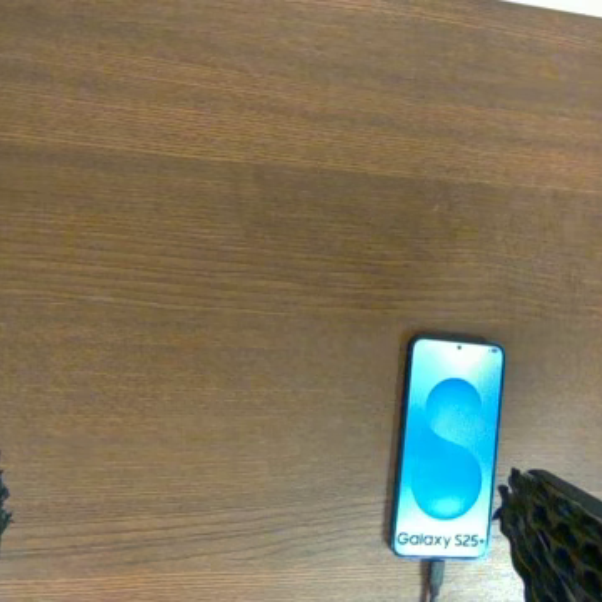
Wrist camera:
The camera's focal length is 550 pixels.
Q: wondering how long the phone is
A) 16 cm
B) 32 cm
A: A
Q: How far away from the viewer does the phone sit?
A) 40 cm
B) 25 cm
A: A
